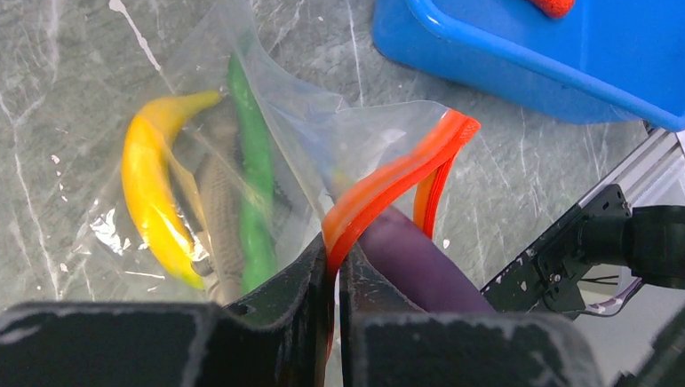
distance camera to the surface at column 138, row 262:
12.2 inches.
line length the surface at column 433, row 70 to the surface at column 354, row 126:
4.6 inches.
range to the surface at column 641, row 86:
18.1 inches.
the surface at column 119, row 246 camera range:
12.0 inches.
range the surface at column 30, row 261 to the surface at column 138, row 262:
2.8 inches.
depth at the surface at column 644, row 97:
17.9 inches.
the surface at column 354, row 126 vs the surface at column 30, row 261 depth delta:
3.5 inches.
